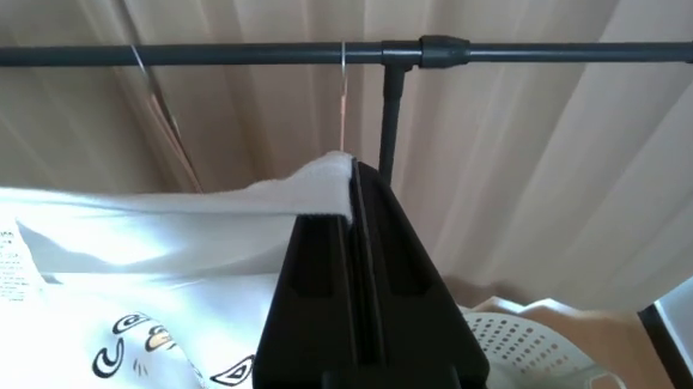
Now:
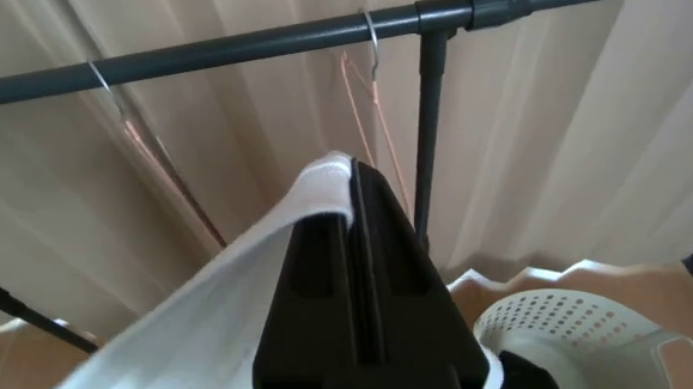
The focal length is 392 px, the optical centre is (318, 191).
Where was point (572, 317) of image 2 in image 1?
[522, 345]
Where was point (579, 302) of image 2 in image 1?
[529, 331]
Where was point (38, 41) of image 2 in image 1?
[88, 18]
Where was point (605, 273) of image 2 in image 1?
[565, 313]
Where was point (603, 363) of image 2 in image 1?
out of view
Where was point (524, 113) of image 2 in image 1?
[496, 147]
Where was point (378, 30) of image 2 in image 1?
[349, 57]
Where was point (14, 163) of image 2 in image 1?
[46, 116]
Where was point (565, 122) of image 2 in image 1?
[531, 162]
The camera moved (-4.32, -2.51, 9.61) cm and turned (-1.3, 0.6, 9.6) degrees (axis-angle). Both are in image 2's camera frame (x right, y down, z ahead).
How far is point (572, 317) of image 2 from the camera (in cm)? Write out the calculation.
Match in image 1: (522, 345)
Lens distortion: small
Corrected for the turn = (522, 345) rotated by (1.3, -0.6, -9.6) degrees = (537, 299)
Shift in x = 537 - 572 = -35 px
Pixels from centre = 537 - 318 = 219 px
Depth = (focal length * move right - pixels from centre * move ahead) / shift = (392 * (-4.32) - 219 * 9.61) / (-35) = (-1693.44 - 2104.59) / (-35) = -3798.03 / (-35) = 108.5 cm
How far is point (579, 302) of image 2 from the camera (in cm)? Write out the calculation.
Match in image 1: (529, 331)
Lens distortion: small
Corrected for the turn = (529, 331) rotated by (1.3, -0.6, -9.6) degrees = (542, 284)
Shift in x = 542 - 579 = -37 px
Pixels from centre = 542 - 318 = 224 px
Depth = (focal length * move right - pixels from centre * move ahead) / shift = (392 * (-4.32) - 224 * 9.61) / (-37) = (-1693.44 - 2152.64) / (-37) = -3846.08 / (-37) = 103.9 cm
